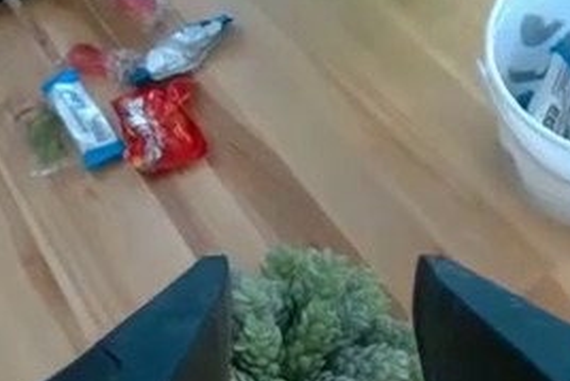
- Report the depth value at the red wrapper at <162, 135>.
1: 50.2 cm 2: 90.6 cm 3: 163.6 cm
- 1
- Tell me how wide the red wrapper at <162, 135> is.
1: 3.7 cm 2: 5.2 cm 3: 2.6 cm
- 2
